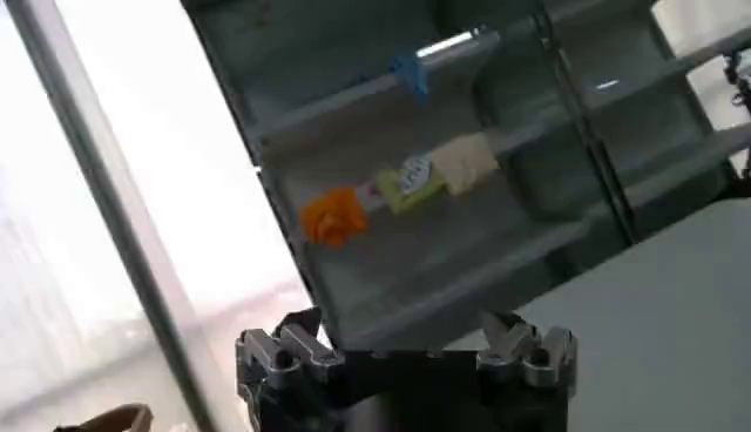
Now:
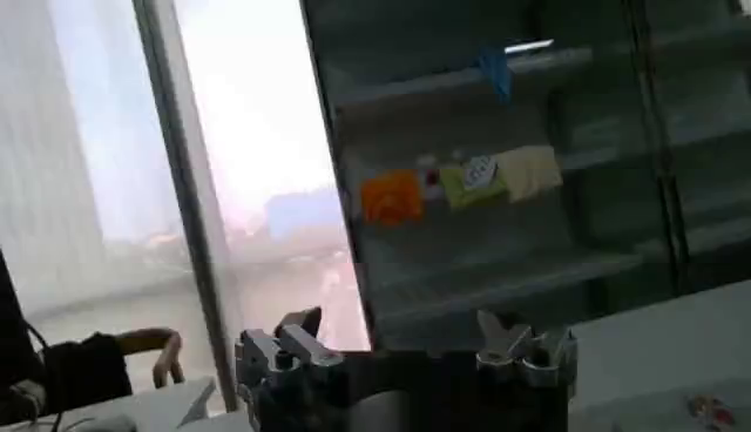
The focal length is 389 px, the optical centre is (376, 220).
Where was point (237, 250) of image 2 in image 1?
[196, 302]
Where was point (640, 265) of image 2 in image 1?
[590, 230]
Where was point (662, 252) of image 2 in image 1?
[606, 213]
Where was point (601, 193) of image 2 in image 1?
[540, 168]
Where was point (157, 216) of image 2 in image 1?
[104, 285]
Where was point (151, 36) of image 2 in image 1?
[61, 102]
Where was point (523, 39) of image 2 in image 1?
[435, 39]
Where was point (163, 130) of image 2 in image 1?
[93, 195]
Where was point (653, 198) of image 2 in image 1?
[586, 164]
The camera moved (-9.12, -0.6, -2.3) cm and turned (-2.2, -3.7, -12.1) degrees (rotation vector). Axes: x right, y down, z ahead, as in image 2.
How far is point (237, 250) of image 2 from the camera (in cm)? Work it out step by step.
In image 1: (196, 302)
Lens distortion: small
Without the rotation = (196, 302) rotated by (2.2, 3.7, 12.1) degrees = (215, 249)
Parallax in x = 215 - 237 = -22 px
Pixels from centre = 215 - 376 = -161 px
Depth = (focal length · move right - pixels from centre · move ahead) / parallax = (389 · (-9.12) - (-161) · (-2.3)) / (-22) = (-3547.68 - 370.3) / (-22) = -3917.98 / (-22) = 178.1 cm
